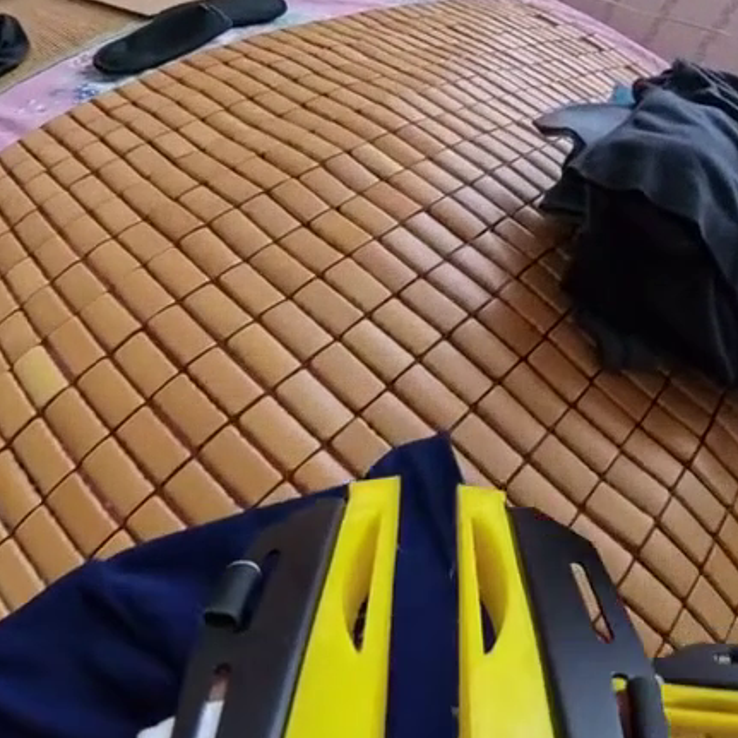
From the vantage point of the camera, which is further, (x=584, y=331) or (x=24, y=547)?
(x=584, y=331)

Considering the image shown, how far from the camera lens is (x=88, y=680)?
0.160 m

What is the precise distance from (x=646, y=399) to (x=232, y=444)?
24.8 cm

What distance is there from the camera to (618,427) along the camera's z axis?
0.262 metres

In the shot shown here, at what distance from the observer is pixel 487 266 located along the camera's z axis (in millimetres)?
316

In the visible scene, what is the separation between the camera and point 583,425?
0.260 metres

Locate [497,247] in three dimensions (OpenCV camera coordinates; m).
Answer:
(0.086, -0.087, 0.327)

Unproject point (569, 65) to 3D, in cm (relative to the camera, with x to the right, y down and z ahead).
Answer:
(24.1, -41.1, 54.5)

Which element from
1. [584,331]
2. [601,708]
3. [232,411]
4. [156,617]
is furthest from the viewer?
[584,331]

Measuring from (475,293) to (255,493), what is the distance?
179 millimetres

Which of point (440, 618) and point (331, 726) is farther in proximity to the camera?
point (440, 618)

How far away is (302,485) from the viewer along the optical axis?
8.91 inches

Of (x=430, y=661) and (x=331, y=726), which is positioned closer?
(x=331, y=726)

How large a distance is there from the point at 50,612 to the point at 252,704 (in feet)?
0.568

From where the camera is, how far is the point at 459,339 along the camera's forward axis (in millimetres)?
281

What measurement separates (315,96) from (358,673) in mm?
456

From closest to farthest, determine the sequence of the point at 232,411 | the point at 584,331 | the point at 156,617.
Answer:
the point at 156,617
the point at 232,411
the point at 584,331

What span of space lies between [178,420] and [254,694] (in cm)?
19.4

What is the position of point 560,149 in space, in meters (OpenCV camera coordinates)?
(0.167, -0.209, 0.407)

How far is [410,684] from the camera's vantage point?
0.176 metres

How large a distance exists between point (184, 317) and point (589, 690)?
0.267m

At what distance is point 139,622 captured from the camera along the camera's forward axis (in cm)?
17.4

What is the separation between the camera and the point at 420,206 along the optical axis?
13.42 inches
